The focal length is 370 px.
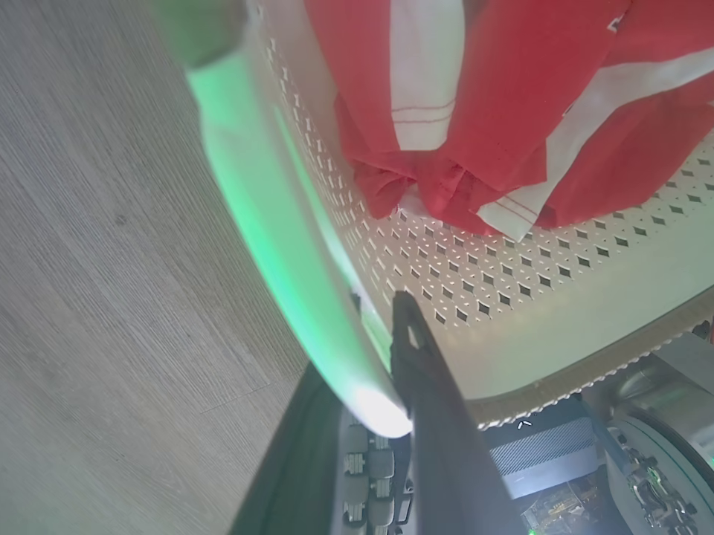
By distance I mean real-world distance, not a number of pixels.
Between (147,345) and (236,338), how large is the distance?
0.094m

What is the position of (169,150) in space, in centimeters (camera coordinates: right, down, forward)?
(-16.7, -10.5, 33.5)

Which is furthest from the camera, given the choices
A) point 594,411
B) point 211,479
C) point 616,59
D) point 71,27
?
point 211,479

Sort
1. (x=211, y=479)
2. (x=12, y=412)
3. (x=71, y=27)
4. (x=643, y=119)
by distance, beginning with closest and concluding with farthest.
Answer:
1. (x=643, y=119)
2. (x=71, y=27)
3. (x=12, y=412)
4. (x=211, y=479)

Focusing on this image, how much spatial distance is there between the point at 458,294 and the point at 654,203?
0.123 meters

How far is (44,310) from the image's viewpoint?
1.260 feet

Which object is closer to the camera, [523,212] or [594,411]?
[523,212]

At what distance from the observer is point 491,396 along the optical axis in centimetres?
14.6

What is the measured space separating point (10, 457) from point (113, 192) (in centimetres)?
37.2

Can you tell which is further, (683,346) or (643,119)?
(683,346)

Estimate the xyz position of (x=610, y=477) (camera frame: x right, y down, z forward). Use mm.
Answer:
(252, 211, 344)

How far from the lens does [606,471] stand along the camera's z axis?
1.137 feet

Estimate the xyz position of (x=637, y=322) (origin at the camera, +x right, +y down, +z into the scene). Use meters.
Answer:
(0.129, 0.026, 0.158)

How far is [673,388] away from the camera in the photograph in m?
0.297

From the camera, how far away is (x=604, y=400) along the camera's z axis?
344mm

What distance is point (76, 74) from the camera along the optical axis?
0.993 feet

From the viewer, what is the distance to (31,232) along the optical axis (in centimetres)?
35.0

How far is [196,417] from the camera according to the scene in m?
0.466

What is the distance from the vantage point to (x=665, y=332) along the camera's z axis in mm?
153

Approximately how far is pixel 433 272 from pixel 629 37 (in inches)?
5.00

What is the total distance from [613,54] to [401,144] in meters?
0.089

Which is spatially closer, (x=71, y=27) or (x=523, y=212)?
(x=523, y=212)
